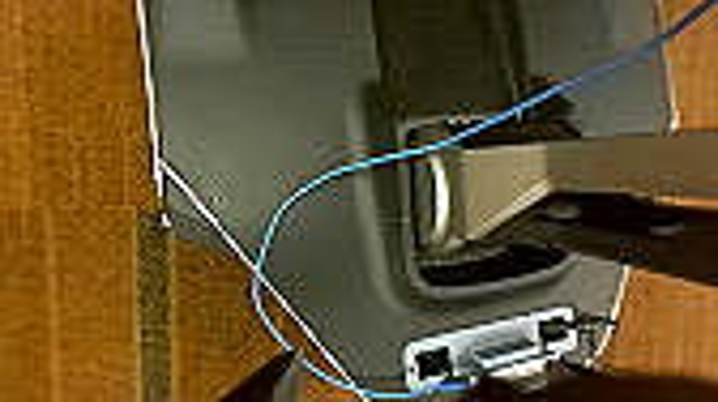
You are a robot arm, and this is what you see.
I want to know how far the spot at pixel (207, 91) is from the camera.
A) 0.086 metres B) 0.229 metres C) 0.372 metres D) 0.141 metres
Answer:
C
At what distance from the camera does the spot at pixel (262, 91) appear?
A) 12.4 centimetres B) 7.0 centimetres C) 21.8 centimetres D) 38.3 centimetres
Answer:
D
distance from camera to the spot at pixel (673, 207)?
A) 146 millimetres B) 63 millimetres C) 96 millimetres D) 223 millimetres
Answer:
D
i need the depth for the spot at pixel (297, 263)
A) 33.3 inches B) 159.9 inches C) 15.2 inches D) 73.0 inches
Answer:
C
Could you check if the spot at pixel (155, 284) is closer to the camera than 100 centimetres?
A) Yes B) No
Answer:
A
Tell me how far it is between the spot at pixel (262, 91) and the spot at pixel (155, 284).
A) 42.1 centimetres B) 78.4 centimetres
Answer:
A
